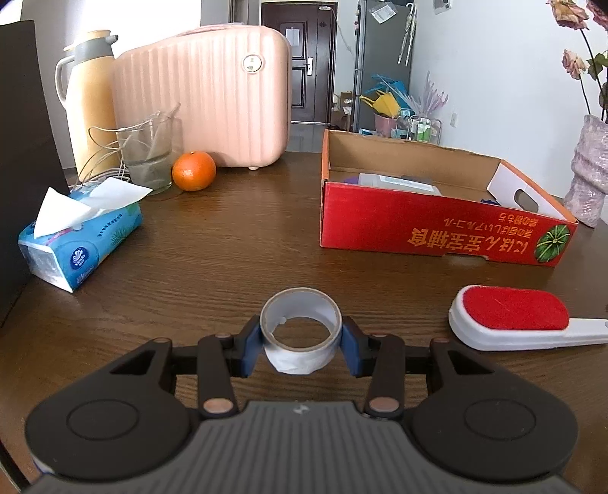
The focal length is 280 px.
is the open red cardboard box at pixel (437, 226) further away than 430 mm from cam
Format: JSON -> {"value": false}
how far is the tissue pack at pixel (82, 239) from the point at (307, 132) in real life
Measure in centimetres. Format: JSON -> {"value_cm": 394.9}
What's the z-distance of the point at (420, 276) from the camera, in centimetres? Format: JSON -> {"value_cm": 24.9}
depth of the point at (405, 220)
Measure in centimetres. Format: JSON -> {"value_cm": 24.8}
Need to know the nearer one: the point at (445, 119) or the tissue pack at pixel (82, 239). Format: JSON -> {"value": "tissue pack at pixel (82, 239)"}
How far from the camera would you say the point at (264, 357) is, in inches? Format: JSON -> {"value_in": 7.1}
